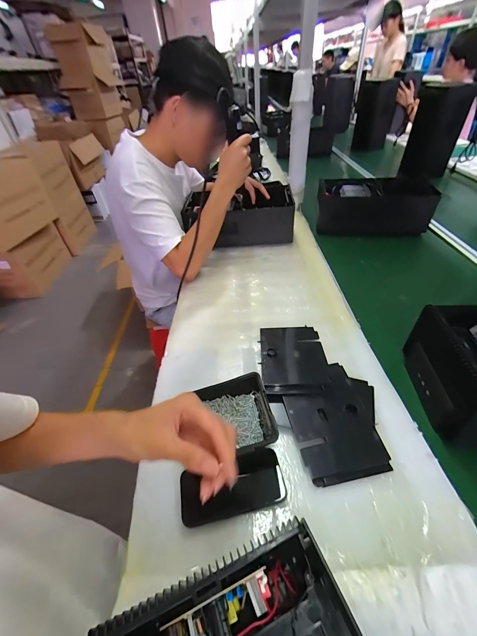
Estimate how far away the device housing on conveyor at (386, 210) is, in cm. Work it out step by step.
Edge pixels: (316, 197), (441, 198)
Physical size ≈ 44.6 cm
Size in the image = √((441 - 316)² + (198 - 197)²) = 125 px
Focal length ≈ 270 px
Depth = focal length · physical size / size in the image = 270 · 44.6 / 125 = 96.3 cm
